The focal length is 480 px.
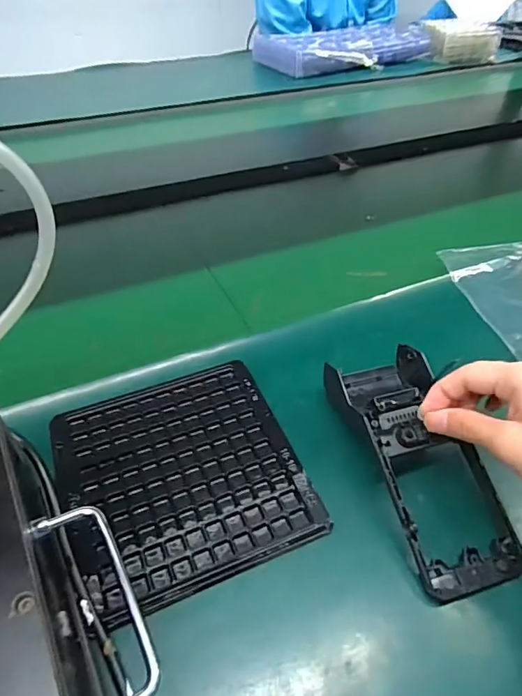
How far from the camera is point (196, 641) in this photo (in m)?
0.28

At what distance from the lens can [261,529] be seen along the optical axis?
31.9cm

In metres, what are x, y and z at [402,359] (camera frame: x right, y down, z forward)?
(0.120, 0.010, 0.408)

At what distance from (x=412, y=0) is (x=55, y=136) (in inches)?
87.36

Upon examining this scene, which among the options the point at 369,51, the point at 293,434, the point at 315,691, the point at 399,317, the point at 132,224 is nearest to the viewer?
the point at 315,691

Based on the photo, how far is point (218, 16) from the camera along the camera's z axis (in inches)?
91.47

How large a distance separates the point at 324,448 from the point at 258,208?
48.8cm

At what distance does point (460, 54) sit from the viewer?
46.47 inches

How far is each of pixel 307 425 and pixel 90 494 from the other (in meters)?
0.17

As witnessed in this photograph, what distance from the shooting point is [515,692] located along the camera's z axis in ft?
0.90

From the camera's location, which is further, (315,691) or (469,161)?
(469,161)

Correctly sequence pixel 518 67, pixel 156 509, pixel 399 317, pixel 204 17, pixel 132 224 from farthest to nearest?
pixel 204 17 > pixel 518 67 > pixel 132 224 > pixel 399 317 > pixel 156 509

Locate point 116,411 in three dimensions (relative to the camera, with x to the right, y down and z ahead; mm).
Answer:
(-114, 50, 378)

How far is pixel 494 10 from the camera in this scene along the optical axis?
1636mm

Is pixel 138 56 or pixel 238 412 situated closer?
pixel 238 412

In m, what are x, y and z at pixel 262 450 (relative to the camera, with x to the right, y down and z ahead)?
(0.001, 0.077, 0.361)

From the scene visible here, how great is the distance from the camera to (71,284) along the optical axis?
26.25 inches

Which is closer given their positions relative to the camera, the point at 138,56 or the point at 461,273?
the point at 461,273

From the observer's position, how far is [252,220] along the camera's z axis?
755mm

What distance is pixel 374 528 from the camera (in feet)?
1.07

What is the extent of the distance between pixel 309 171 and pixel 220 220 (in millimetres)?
155

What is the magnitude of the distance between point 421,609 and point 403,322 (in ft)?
0.85

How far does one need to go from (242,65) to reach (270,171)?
2.710 feet
